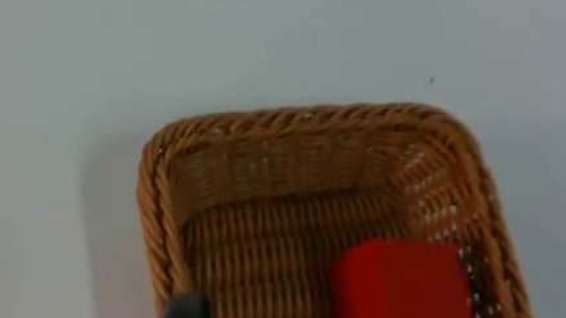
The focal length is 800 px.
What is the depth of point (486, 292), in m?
0.426
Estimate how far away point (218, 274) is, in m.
0.445
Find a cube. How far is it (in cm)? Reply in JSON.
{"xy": [403, 296], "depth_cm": 39.9}
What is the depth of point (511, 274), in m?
0.423
